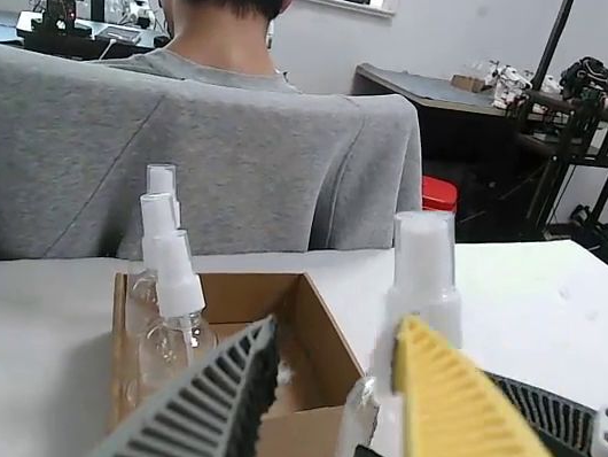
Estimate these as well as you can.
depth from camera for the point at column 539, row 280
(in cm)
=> 69.8 cm
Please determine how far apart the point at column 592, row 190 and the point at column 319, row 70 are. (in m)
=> 1.515 m
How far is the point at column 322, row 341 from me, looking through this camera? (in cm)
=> 44.2 cm
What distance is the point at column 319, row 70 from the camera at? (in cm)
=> 278.8 cm
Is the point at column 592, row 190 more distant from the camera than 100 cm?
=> yes
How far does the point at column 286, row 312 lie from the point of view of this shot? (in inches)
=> 19.5 in
